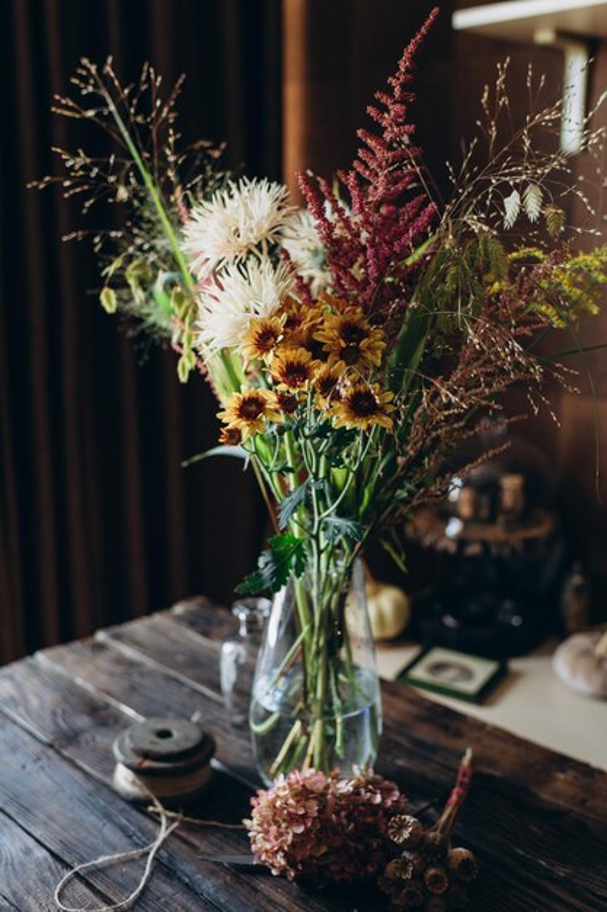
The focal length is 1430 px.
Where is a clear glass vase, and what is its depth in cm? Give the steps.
Location: (316, 678)
Edges: (307, 765), (328, 567)
Span in pixels = √((328 − 307)² + (765 − 567)²) = 199 px
Physical span ≈ 19.4 cm
Depth = focal length × physical span ÷ span in pixels = 1430 × 19.4 ÷ 199 = 139.4 cm
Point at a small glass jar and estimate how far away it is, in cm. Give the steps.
Location: (242, 657)
Edges: (232, 723), (252, 599)
Span in pixels = √((252 − 232)² + (723 − 599)²) = 126 px
Physical span ≈ 13.8 cm
Depth = focal length × physical span ÷ span in pixels = 1430 × 13.8 ÷ 126 = 156.6 cm
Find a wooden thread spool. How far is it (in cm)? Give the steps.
Location: (163, 761)
Edges: (117, 765), (213, 753)
Span in pixels = √((213 − 117)² + (765 − 753)²) = 97 px
Physical span ≈ 9.5 cm
Depth = focal length × physical span ÷ span in pixels = 1430 × 9.5 ÷ 97 = 140.1 cm
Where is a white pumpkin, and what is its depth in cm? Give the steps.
Location: (387, 609)
Edges: (382, 583), (393, 638)
Span in pixels = √((393 − 382)² + (638 − 583)²) = 56 px
Physical span ≈ 8.7 cm
Depth = focal length × physical span ÷ span in pixels = 1430 × 8.7 ÷ 56 = 222.2 cm
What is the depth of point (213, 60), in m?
2.364
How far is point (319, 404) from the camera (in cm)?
124.1
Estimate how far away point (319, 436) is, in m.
1.268
